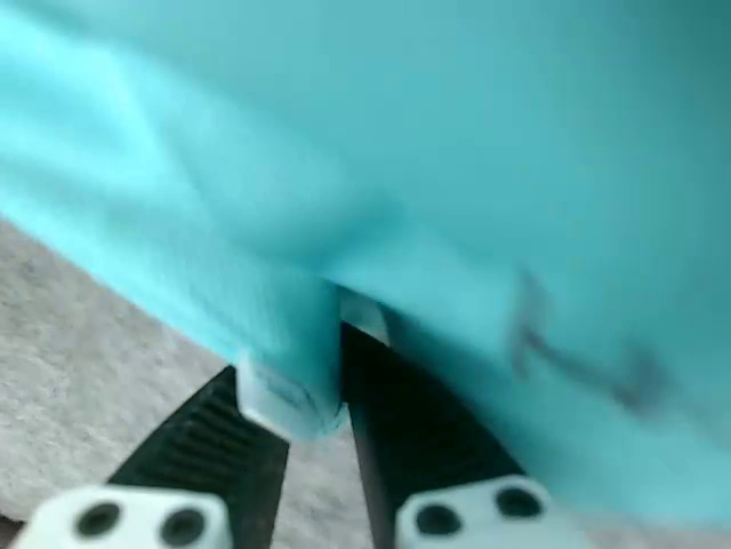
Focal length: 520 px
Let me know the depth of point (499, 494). Around 0.078 meters.
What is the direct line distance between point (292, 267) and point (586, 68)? About 0.070 meters.
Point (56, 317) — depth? Looks like 0.152 meters.
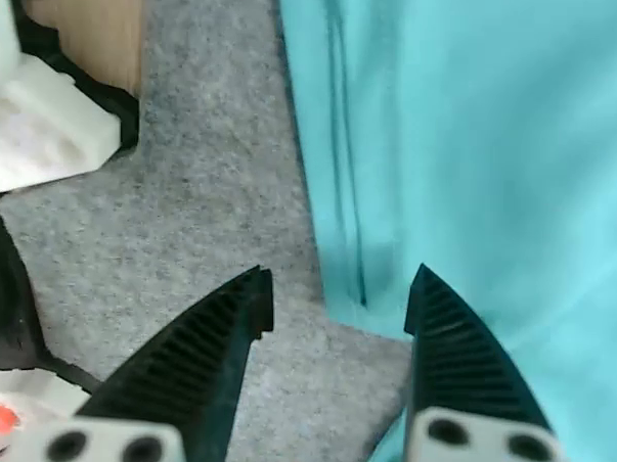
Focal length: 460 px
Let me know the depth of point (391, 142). Around 0.120 meters.
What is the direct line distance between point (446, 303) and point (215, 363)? About 0.056 meters.
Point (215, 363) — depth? Looks like 0.097 meters.
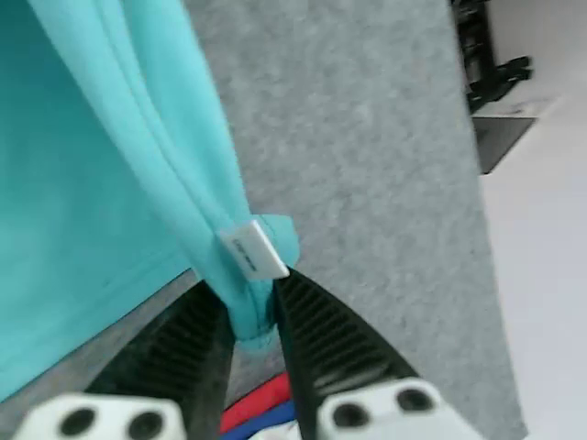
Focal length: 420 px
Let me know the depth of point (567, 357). Around 0.631 meters.
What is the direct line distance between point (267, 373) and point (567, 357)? About 0.580 meters.
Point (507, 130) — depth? Looks like 1.123 meters.
